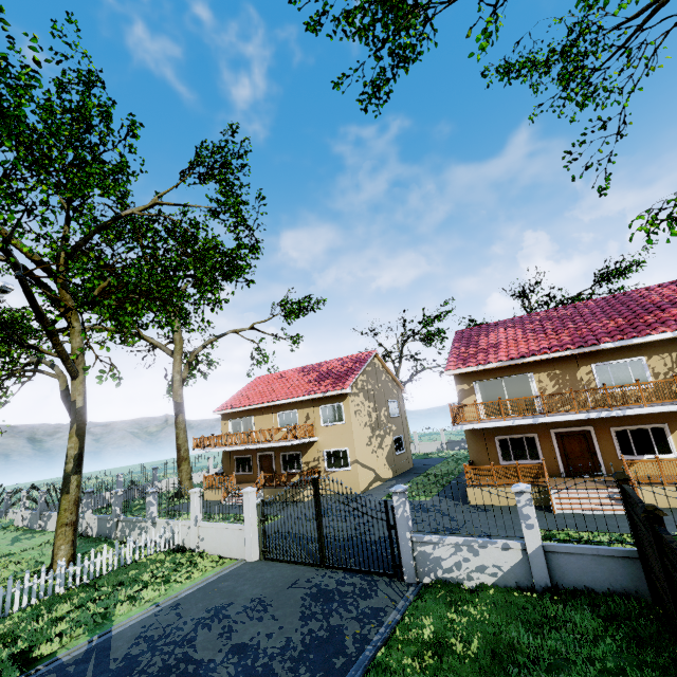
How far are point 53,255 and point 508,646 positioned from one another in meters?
37.5

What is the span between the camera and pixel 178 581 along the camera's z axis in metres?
11.8

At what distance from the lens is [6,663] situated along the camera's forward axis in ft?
25.8

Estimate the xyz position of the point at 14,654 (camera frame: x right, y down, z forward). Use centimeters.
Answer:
(-815, 794, 851)

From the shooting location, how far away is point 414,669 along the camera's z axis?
623 cm

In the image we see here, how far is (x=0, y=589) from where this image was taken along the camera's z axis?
10.2m

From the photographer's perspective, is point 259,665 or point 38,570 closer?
point 259,665

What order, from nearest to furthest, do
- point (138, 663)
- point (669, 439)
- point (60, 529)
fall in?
1. point (138, 663)
2. point (60, 529)
3. point (669, 439)

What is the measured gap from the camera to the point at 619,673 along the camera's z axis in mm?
5441

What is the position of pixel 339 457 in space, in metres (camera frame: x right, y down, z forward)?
(0.04, 8.07, 22.95)

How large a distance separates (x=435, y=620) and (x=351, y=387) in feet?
54.6

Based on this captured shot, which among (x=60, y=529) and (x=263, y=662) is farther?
(x=60, y=529)

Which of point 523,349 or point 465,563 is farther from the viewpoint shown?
point 523,349

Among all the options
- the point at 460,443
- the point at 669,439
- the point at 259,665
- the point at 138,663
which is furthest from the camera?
the point at 460,443

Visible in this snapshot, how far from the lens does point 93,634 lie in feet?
29.7

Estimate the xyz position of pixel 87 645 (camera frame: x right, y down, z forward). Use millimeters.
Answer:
(-6297, 7702, 8484)

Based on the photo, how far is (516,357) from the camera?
58.0ft

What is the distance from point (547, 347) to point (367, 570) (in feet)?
44.9

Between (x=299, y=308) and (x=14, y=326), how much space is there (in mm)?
23840

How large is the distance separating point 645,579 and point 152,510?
1831 cm

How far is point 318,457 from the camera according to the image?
23.8m

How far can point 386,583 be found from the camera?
31.9 feet

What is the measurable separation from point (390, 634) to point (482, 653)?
6.22 ft
